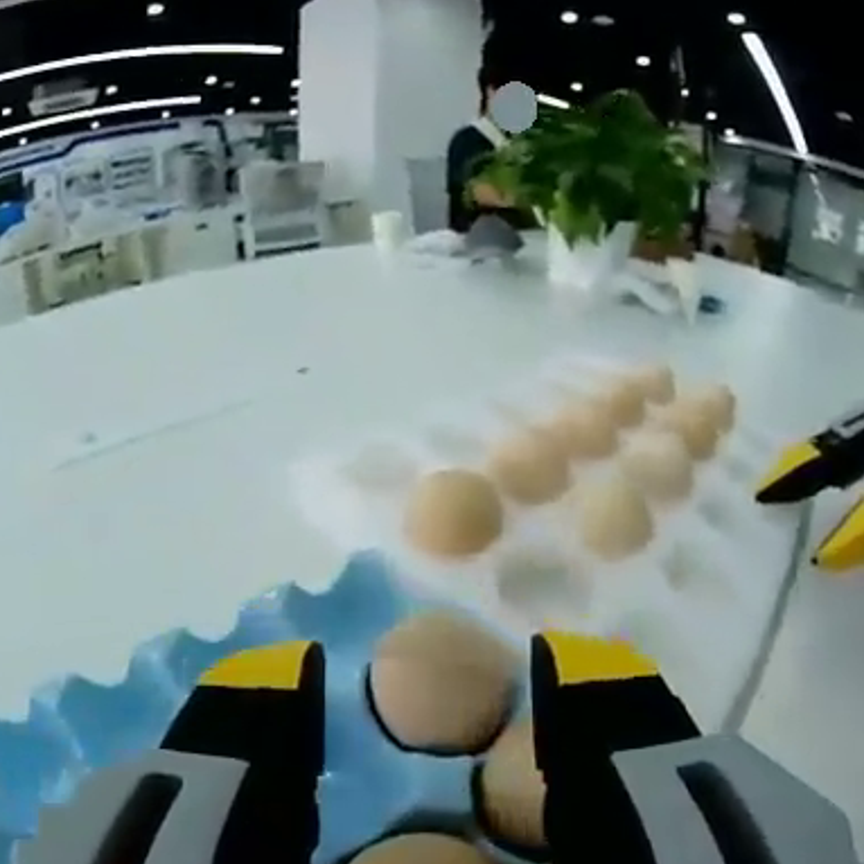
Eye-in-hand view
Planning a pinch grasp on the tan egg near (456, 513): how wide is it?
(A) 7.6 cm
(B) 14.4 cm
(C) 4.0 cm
(C) 4.0 cm

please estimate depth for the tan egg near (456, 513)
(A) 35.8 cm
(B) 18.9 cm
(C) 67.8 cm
(B) 18.9 cm

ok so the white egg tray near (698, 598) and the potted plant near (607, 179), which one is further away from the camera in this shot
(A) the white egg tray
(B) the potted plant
(B) the potted plant

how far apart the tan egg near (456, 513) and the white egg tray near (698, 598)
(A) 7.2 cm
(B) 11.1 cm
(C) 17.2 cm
(B) 11.1 cm

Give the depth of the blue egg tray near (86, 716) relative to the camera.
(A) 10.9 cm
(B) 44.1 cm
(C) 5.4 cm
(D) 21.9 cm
(A) 10.9 cm

